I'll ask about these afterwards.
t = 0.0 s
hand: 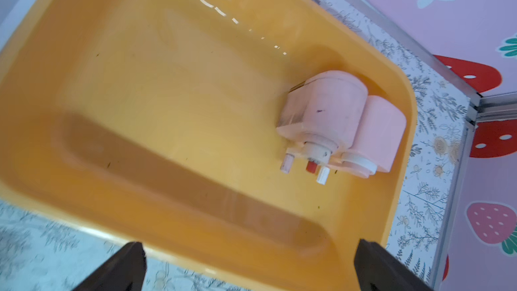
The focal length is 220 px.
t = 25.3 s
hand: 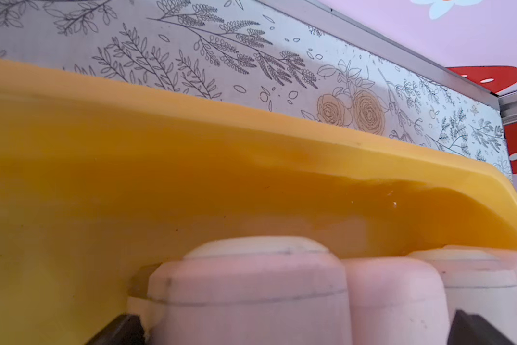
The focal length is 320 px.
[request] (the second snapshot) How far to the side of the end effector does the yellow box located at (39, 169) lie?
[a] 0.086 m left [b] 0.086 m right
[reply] [a] 0.086 m left
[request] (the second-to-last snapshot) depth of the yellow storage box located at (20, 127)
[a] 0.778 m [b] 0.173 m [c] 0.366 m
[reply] [b] 0.173 m
